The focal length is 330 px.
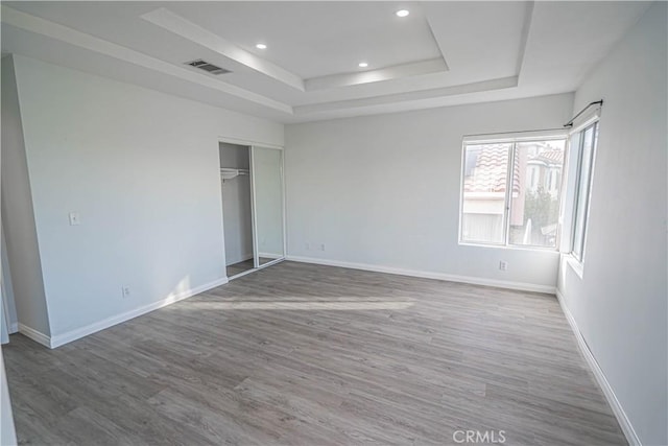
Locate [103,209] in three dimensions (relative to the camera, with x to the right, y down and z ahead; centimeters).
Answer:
(-232, -14, 338)

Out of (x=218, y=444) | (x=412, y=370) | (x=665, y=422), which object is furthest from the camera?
(x=412, y=370)

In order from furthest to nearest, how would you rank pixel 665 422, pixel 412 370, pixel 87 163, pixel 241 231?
pixel 241 231
pixel 87 163
pixel 412 370
pixel 665 422

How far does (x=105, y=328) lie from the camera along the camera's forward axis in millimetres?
3445

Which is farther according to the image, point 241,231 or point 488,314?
point 241,231

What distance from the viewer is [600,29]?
2.38 m

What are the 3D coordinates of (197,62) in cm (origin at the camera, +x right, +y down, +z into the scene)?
(-128, -151, 314)

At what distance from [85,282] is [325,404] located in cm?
265

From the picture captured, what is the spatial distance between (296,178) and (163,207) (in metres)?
2.52

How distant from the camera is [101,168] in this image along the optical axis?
10.9ft

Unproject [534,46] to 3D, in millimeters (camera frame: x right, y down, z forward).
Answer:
(1619, -1421, 2695)

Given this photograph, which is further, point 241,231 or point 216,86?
point 241,231

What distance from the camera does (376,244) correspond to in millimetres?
5469

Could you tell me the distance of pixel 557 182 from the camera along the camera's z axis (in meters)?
4.27

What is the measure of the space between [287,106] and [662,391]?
15.6ft

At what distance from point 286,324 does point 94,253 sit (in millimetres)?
2046

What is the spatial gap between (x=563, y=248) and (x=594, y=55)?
7.31 feet

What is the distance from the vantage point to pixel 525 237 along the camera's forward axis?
457 centimetres

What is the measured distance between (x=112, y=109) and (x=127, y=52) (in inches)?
30.6

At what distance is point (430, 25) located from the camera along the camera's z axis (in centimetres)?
251

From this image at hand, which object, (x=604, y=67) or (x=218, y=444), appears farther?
(x=604, y=67)

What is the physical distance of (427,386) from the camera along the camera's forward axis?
2.49 meters

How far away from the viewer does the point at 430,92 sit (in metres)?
4.12
